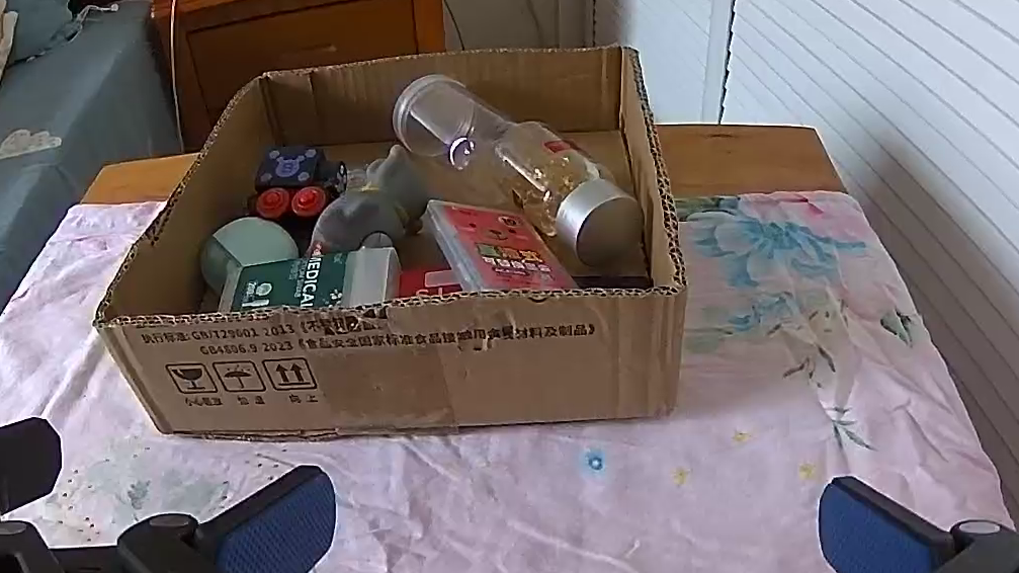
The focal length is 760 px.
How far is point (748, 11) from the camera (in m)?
0.774
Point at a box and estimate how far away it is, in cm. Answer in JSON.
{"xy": [557, 356], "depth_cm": 30.3}
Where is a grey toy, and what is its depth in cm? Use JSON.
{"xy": [389, 196], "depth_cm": 37.2}
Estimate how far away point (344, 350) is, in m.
0.294
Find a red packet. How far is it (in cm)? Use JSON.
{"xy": [495, 251], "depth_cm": 34.8}
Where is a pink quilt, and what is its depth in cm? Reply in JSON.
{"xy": [585, 553], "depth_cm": 29.1}
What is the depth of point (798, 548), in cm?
28.6
